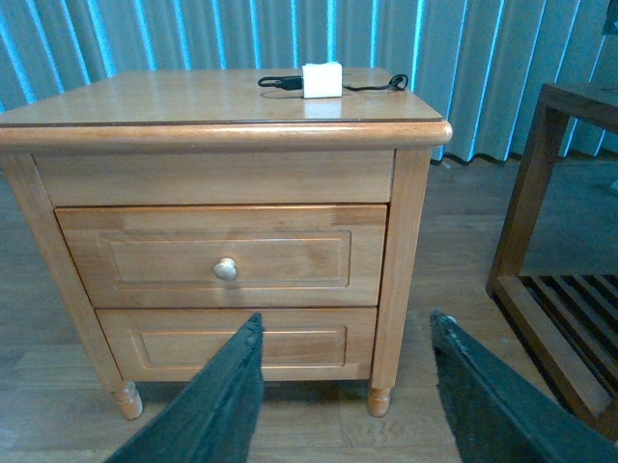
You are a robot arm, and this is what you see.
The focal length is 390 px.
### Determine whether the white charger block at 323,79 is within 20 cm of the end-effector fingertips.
No

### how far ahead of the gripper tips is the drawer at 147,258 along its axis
30.9 cm

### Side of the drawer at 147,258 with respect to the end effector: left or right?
Left

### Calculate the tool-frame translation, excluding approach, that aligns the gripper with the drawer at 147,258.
Left 20.4 cm; down 18.4 cm

